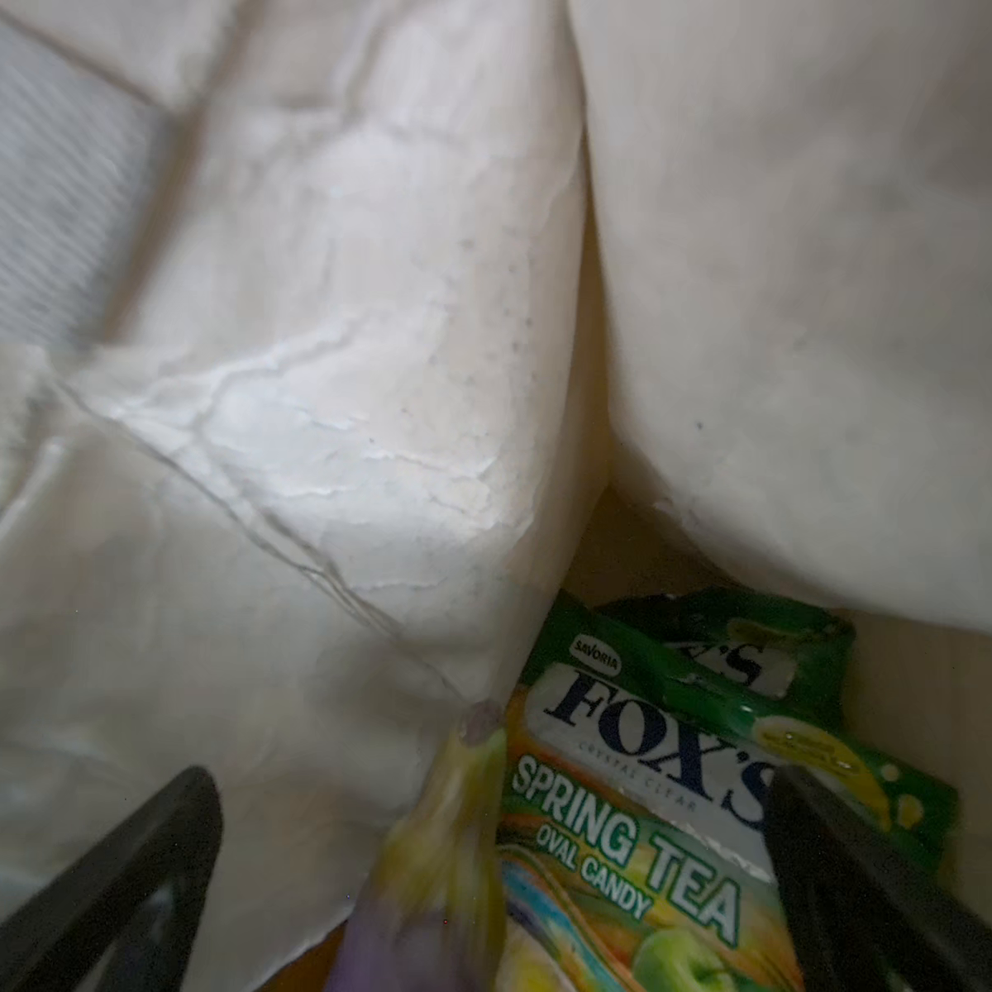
Q1. Sideways adjustment for the green snack packet near (770, 642)?
[a] left 9.3 centimetres
[b] right 9.3 centimetres
A1. b

Q2. What depth does the camera see the green snack packet near (770, 642) at?
[a] 8.8 centimetres
[b] 18.5 centimetres
A2. b

